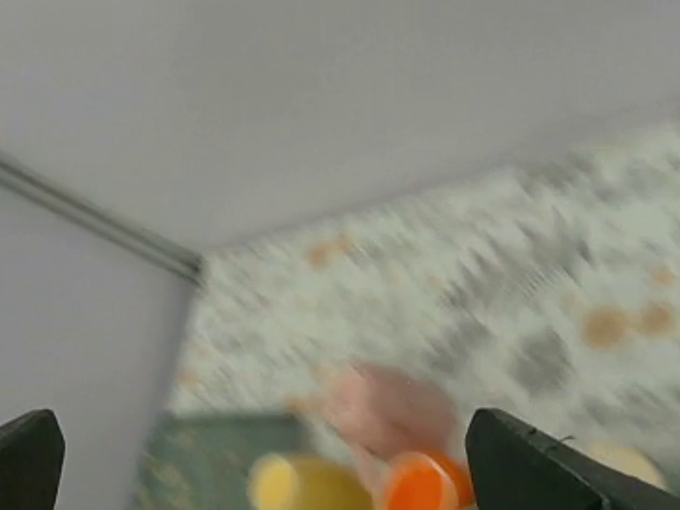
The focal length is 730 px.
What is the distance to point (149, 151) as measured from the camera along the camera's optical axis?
2.788 ft

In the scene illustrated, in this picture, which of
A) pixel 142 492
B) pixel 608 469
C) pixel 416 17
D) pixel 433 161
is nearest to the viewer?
pixel 608 469

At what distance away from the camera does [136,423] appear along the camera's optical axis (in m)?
0.989

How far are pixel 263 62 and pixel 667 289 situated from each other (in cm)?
39.5

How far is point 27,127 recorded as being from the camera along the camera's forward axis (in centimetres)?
84.1

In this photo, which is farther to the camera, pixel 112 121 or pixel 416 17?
pixel 112 121

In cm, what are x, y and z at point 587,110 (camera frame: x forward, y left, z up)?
(68.6, -21.7, 12.6)

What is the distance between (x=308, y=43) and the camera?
0.655 metres

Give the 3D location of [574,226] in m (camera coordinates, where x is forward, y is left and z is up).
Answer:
(0.681, -0.208, 0.024)

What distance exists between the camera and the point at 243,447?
0.841 meters

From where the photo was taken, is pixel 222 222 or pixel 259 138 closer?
pixel 259 138

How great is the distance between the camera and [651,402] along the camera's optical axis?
0.563 metres

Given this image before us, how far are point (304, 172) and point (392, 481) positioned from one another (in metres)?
0.390

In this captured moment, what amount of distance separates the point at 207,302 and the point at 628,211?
0.589 metres

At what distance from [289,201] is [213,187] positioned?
0.314ft

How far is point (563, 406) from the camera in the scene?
609 millimetres

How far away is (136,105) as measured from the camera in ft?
2.532

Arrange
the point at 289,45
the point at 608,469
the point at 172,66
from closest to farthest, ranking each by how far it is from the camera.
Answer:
1. the point at 608,469
2. the point at 289,45
3. the point at 172,66

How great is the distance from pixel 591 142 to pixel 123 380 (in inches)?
26.06

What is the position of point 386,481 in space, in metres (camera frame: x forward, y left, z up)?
(0.586, -0.038, -0.184)

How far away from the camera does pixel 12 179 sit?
0.917 m

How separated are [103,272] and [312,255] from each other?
0.309m
